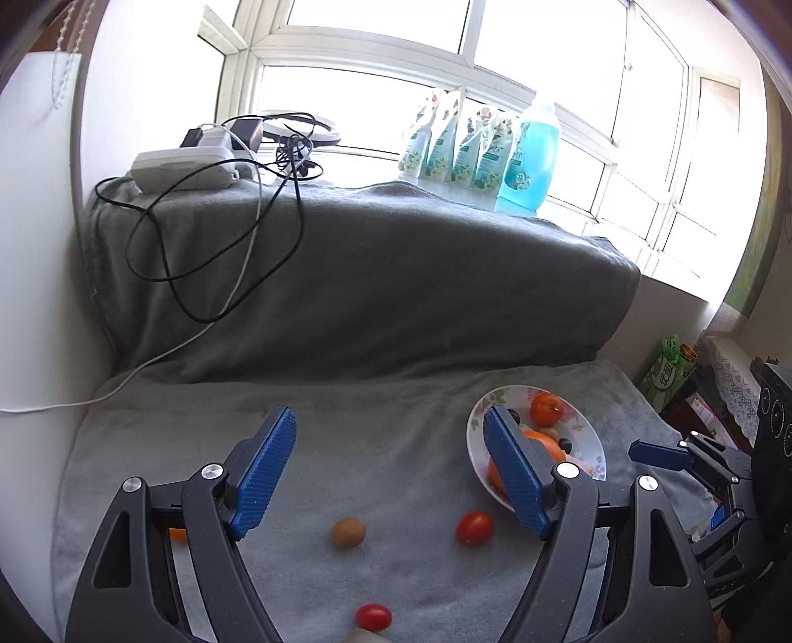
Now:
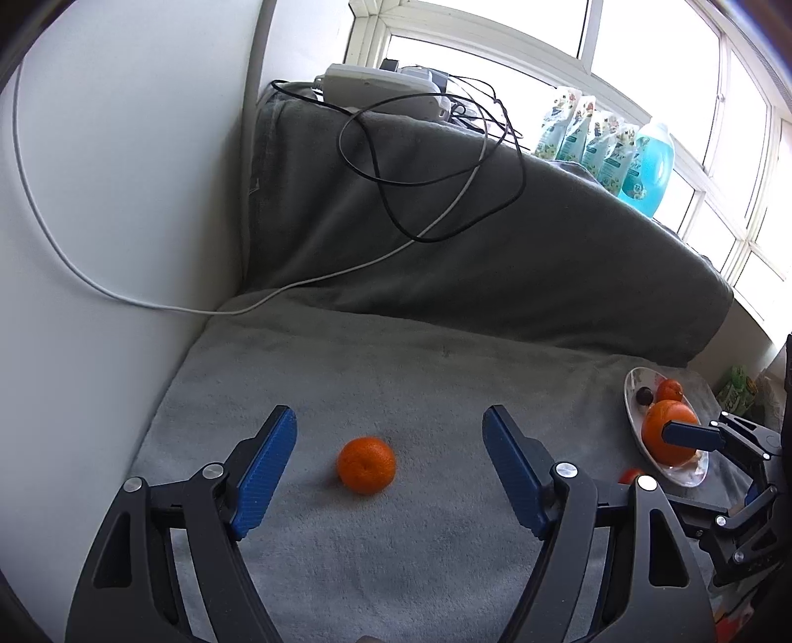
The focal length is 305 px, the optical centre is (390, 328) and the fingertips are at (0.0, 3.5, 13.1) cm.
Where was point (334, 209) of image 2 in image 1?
[155, 297]
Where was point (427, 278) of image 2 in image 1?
[245, 341]
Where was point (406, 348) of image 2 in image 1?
[226, 413]
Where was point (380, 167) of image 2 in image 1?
[169, 261]
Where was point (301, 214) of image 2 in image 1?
[133, 305]
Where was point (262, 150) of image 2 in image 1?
[90, 259]
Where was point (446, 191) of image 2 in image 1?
[235, 258]
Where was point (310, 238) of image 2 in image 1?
[147, 323]
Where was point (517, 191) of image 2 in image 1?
[295, 242]
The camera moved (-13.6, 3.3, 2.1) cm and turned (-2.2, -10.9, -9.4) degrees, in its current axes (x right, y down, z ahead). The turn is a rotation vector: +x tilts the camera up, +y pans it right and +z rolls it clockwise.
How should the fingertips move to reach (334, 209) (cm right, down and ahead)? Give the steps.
Same point in image 1: (155, 297)
Lens distortion: too large to triangulate
Depth ≈ 27.1 cm
Right of the camera ≈ -5.3 cm
Down from the camera ≈ -11.3 cm
Offset = (right, down, depth) − fingertips = (-5.3, -11.3, 27.1) − (0.0, 3.5, 13.1) = (-5.3, -14.8, 14.0) cm
Between the fingers? no
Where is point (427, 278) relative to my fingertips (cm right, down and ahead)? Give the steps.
Same point in image 1: (245, 341)
Lens distortion: too large to triangulate
Depth ≈ 31.2 cm
Right of the camera ≈ 3.9 cm
Down from the camera ≈ -5.3 cm
Offset = (right, down, depth) − fingertips = (3.9, -5.3, 31.2) − (0.0, 3.5, 13.1) = (3.9, -8.8, 18.1) cm
Between the fingers? no
